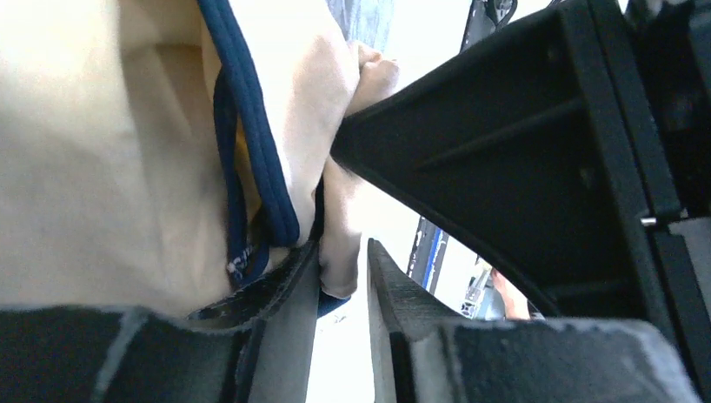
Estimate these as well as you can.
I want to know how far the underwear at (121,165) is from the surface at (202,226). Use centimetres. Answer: ~2.8 centimetres
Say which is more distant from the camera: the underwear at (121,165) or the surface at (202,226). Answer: the surface at (202,226)
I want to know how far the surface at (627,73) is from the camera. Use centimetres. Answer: ~7.3 centimetres
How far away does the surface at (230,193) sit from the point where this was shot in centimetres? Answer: ~9.9 centimetres
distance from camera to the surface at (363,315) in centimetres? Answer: ~24.0 centimetres
